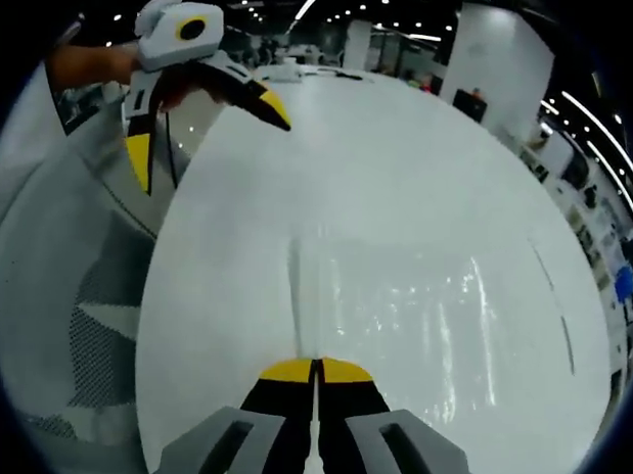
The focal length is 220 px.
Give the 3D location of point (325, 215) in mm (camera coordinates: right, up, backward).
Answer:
(10, 23, -227)

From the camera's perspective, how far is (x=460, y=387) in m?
0.122

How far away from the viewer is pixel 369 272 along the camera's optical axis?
0.188 meters

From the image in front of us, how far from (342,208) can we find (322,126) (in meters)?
0.232

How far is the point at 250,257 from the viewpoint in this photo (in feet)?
0.609

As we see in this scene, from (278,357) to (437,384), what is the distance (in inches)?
5.21

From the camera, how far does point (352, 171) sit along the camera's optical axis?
28.5cm

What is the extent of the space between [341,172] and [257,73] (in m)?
0.949

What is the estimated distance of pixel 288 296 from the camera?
0.167 metres

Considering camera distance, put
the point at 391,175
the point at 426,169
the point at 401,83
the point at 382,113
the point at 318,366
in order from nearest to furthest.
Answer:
1. the point at 318,366
2. the point at 391,175
3. the point at 426,169
4. the point at 382,113
5. the point at 401,83

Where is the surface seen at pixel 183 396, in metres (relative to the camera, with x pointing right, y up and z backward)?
(-0.099, -0.117, -0.104)

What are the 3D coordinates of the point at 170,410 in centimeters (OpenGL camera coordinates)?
(-11.1, -12.8, -9.4)

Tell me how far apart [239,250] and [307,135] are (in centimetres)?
24.8

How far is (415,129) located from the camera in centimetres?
45.0

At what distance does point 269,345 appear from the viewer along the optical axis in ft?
0.463

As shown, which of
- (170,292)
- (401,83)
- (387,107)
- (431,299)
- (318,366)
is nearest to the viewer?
(318,366)

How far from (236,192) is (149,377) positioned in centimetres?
21.3

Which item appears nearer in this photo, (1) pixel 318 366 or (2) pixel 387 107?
(1) pixel 318 366

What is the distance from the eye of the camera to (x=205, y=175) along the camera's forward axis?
10.11 inches

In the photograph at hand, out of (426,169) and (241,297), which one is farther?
(426,169)

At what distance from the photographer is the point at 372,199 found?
251mm

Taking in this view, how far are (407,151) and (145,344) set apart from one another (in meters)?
0.458

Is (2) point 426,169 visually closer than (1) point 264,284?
No
